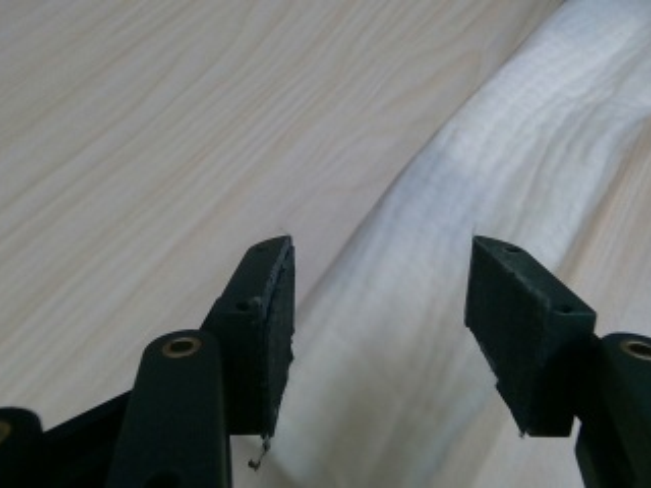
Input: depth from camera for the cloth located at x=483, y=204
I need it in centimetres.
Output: The depth is 18.3 cm.
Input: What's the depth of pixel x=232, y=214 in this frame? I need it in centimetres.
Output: Its depth is about 19.2 cm.
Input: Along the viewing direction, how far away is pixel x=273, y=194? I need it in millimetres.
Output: 196 mm, roughly.
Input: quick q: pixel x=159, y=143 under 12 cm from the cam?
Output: No
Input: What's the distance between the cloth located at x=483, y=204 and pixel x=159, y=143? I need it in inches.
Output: Approximately 6.0 in.
